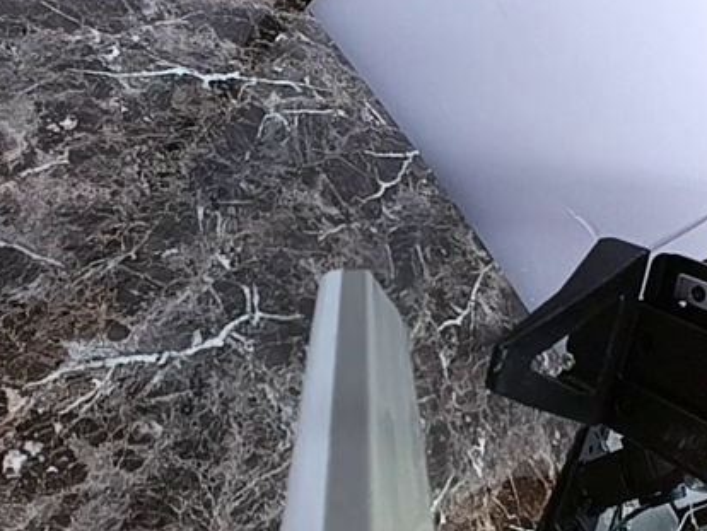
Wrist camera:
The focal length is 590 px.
[request] What's the camera depth reading for the spot at pixel (243, 528)? [cm] Leave out the unit.
[reply] 34.2
[request] Looking at this photo, what's the depth of the spot at pixel (706, 463)? [cm] Leave out the unit.
[reply] 16.1
[request] What's the z-distance of the spot at pixel (338, 393) from the camera? [cm] Leave out the unit.
[reply] 10.0
